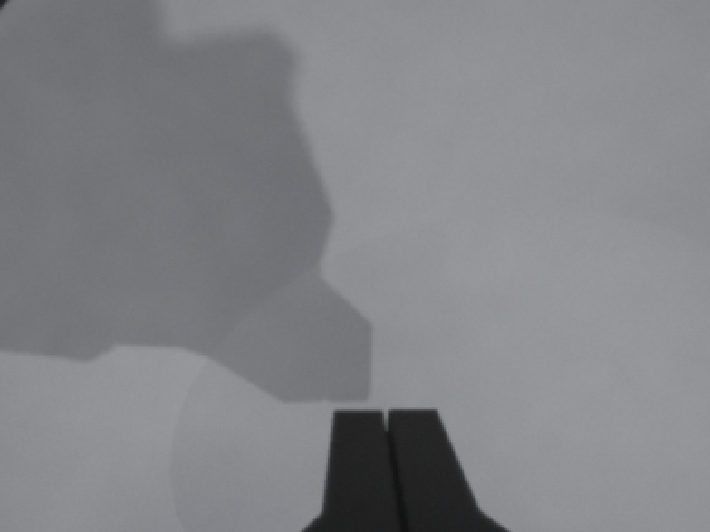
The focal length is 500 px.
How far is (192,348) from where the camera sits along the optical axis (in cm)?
9.3

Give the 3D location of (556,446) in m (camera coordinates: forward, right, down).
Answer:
(0.111, 0.043, 0.039)

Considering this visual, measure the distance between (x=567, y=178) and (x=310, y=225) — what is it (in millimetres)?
41

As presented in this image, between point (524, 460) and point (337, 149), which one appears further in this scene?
point (524, 460)

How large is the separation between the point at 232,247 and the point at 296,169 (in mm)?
17

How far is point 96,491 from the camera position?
0.342 feet

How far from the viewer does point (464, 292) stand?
0.302 feet

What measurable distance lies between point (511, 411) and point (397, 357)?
0.093 feet

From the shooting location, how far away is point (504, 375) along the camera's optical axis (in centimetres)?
10.1

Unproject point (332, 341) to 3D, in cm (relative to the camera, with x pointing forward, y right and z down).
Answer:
(9.5, -0.4, 1.4)

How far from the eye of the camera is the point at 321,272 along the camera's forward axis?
0.088 meters

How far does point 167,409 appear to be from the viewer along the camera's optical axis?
0.100 m

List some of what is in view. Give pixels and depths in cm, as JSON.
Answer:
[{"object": "plate", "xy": [335, 245], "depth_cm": 8.6}]

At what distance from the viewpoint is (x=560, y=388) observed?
10.4cm

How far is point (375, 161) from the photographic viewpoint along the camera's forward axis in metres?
0.075

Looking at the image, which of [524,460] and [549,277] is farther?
[524,460]

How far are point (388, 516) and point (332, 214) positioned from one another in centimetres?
4.5
